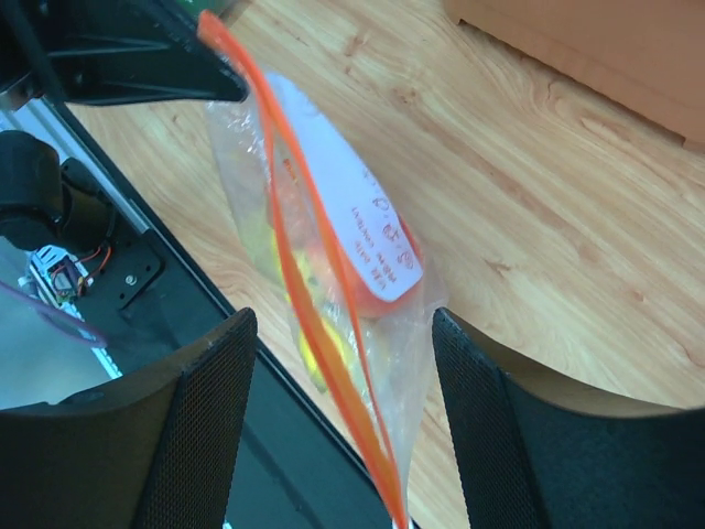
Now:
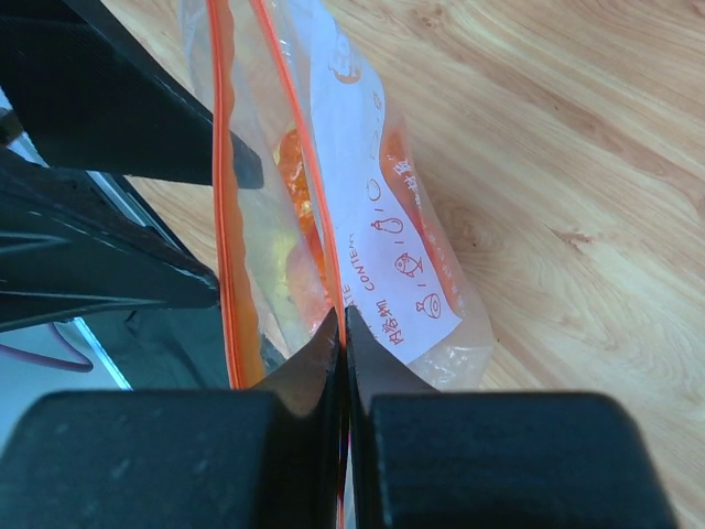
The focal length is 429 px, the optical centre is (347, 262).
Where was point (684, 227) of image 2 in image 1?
[570, 265]
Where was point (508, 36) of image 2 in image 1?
[462, 119]
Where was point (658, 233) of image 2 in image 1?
[554, 267]
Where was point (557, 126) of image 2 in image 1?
[492, 186]
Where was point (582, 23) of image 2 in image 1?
[511, 119]
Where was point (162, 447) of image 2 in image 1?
on the gripper
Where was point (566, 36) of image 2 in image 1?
[501, 126]
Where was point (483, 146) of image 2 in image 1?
[439, 194]
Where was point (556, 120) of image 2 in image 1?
[491, 182]
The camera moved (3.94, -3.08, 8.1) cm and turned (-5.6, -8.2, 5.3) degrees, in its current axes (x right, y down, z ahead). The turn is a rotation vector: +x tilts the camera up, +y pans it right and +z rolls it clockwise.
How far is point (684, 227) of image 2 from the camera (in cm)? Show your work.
Match in image 1: (570, 265)
Lens distortion: small
Without the rotation = (570, 265) rotated by (5.6, 8.2, -5.3) degrees = (654, 196)
Disparity in y = 196 − 227 = -31 px
Pixels from centre = 196 − 262 = -66 px
Depth = (focal length × move down − pixels from centre × move ahead) ÷ disparity = (429 × (-3.08) − (-66) × 8.1) ÷ (-31) = (-1321.32 − (-534.6)) ÷ (-31) = -786.72 ÷ (-31) = 25.4 cm
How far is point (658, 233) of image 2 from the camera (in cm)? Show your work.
Match in image 1: (554, 267)
Lens distortion: small
Without the rotation = (554, 267) rotated by (5.6, 8.2, -5.3) degrees = (635, 200)
Disparity in y = 200 − 233 = -33 px
Pixels from centre = 200 − 262 = -62 px
Depth = (focal length × move down − pixels from centre × move ahead) ÷ disparity = (429 × (-3.08) − (-62) × 8.1) ÷ (-33) = (-1321.32 − (-502.2)) ÷ (-33) = -819.12 ÷ (-33) = 24.8 cm
